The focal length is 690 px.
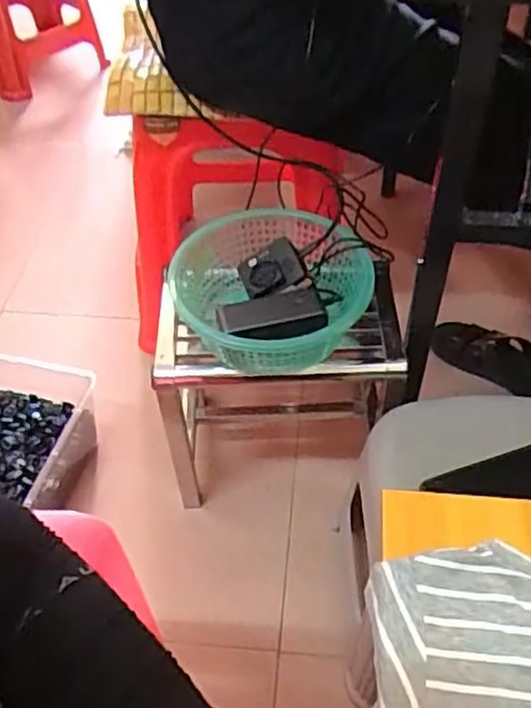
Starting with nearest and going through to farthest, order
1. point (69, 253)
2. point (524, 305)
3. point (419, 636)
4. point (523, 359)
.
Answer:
1. point (419, 636)
2. point (523, 359)
3. point (524, 305)
4. point (69, 253)

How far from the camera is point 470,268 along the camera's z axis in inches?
53.85

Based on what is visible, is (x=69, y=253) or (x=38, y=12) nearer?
(x=69, y=253)

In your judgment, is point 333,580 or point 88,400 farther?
point 88,400

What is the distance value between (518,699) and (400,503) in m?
0.150

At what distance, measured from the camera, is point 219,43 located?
36.58 inches

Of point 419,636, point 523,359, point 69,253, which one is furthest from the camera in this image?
point 69,253

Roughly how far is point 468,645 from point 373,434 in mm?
430

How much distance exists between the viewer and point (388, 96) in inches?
36.02

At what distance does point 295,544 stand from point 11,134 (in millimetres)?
1594

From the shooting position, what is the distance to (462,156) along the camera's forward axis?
0.954 metres

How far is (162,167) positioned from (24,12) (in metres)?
1.491

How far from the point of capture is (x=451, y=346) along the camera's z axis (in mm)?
1240

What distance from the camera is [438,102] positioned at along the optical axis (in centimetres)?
87.1

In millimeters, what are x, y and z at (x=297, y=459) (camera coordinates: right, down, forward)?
(53, 173, 1117)

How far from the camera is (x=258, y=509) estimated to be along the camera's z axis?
3.560 ft

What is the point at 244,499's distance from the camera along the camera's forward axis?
43.34 inches

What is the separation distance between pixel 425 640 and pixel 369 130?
73.7 centimetres

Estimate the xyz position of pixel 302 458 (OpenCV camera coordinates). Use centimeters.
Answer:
(6.3, 17.5, 114.3)

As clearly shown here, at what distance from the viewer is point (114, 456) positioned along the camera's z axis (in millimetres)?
1252

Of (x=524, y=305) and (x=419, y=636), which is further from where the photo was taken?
(x=524, y=305)

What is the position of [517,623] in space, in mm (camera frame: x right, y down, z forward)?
(163, 174, 437)

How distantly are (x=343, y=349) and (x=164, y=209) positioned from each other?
1.436 ft
